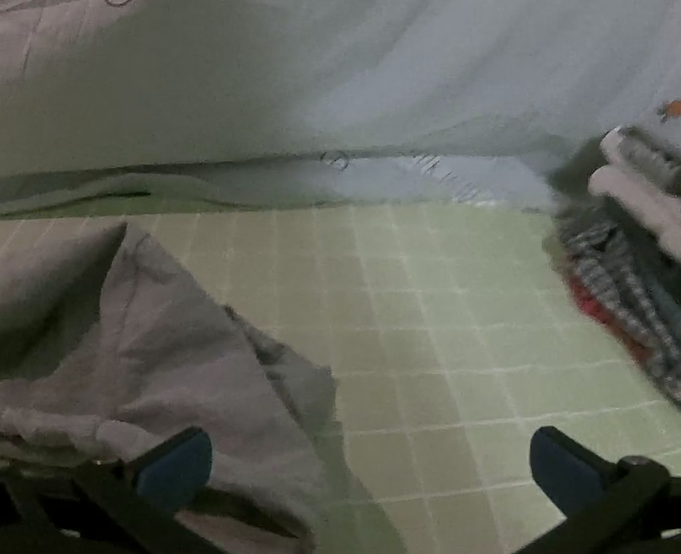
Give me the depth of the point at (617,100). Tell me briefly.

That's 18 inches.

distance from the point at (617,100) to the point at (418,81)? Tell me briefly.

~9 inches

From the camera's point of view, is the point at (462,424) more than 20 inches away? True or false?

false

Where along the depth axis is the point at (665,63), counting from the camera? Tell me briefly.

Roughly 17 inches.

